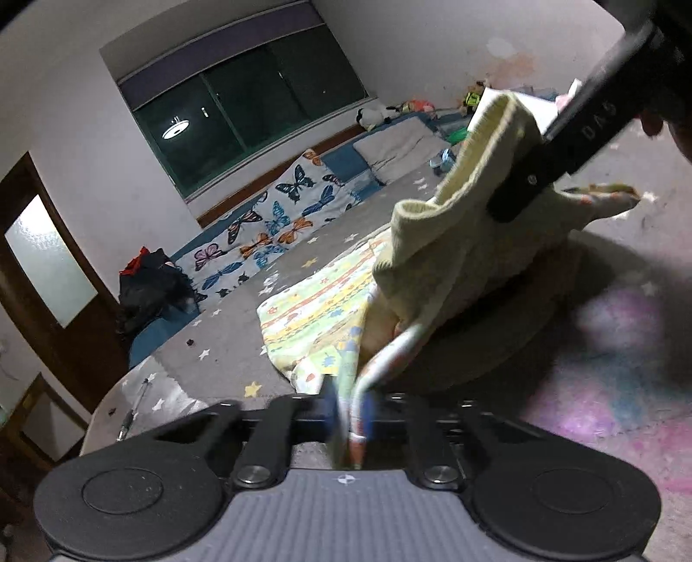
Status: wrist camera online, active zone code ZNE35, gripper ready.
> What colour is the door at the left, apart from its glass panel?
Dark brown
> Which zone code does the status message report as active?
ZNE35
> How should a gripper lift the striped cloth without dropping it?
Pinch a thick fold firmly, lift slowly
> Of the two, the spot at [316, 311] and point [93, 345], which one is farther back? Reply in plain English.
Between point [93, 345] and the spot at [316, 311], the one that lies farther from the camera is point [93, 345].
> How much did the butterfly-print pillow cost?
Can't tell from the photo
